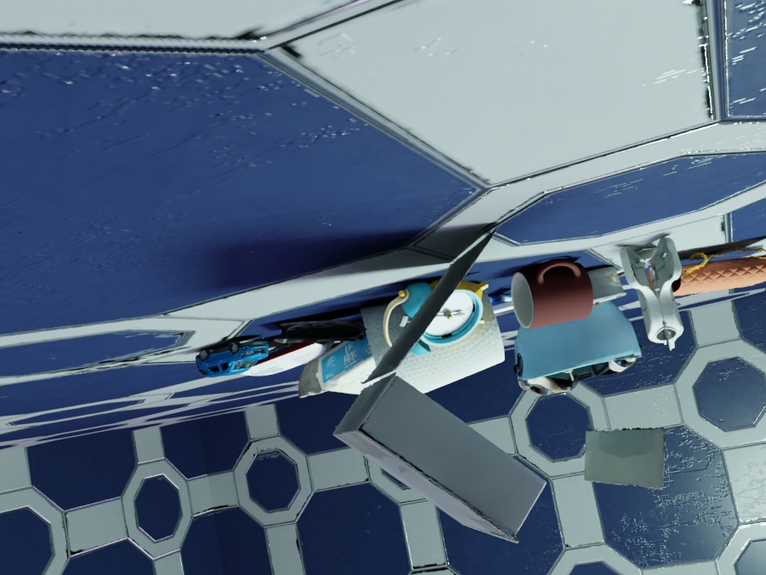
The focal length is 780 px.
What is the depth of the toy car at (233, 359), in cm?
109.0
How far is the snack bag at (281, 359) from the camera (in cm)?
118.5
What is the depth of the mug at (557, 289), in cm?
97.8
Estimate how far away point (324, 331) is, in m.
1.016
